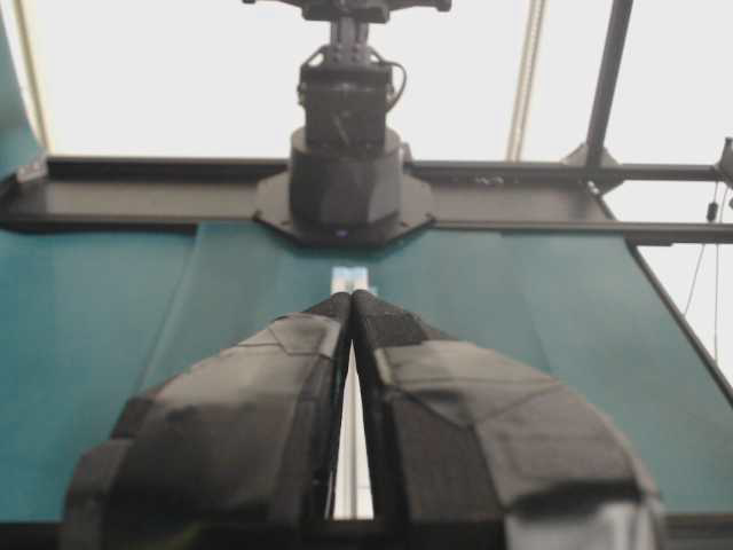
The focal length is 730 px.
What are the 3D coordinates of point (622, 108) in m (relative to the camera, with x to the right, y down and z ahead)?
(0.515, -0.310, 1.391)

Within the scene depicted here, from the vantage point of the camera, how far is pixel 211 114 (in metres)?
1.411

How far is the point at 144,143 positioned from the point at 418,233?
2.717 feet

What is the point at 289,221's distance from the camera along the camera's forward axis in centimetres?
78.1

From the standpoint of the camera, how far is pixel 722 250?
2.663ft

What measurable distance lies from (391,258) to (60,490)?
15.26 inches

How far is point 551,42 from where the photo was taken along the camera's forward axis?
1.339 meters

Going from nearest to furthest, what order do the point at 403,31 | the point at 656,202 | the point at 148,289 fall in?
the point at 148,289
the point at 656,202
the point at 403,31

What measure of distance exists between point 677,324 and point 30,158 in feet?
2.474

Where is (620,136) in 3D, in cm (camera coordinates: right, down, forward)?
(52.1, -26.1, 142.0)

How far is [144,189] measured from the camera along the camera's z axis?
2.885 feet

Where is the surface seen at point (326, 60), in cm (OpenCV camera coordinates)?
(-2.6, -21.1, 73.3)

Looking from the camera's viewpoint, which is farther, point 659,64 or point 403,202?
point 659,64

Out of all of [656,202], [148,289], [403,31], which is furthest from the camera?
[403,31]

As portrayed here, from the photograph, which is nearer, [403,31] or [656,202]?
[656,202]

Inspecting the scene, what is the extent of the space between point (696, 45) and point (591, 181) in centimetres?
59.5

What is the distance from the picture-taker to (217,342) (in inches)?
24.34

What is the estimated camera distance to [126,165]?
0.914 m

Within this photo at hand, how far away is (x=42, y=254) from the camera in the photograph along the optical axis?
0.758 m

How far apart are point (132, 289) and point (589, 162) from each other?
0.585 meters

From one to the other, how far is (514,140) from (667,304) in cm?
78.4

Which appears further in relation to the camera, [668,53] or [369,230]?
[668,53]

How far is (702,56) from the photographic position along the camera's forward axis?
1.342 metres
